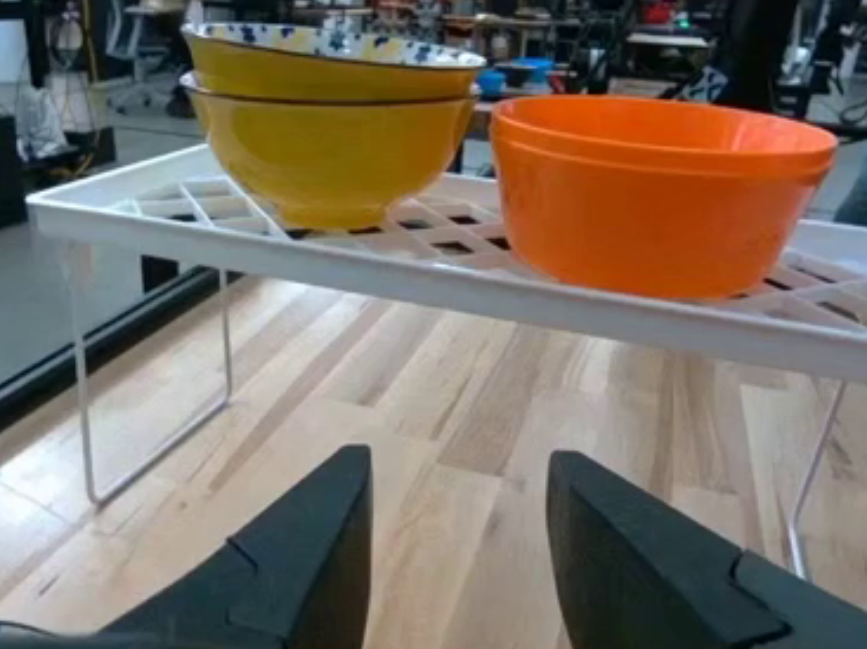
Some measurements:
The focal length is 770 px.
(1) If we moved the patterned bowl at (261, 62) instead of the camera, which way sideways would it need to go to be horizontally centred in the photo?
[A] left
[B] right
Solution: B
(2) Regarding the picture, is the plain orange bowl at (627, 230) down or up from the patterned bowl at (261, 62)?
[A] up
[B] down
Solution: B
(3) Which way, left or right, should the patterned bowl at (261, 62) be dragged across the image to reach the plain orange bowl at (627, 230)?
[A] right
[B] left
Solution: A
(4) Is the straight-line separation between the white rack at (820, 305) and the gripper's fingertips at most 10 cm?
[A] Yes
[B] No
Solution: B
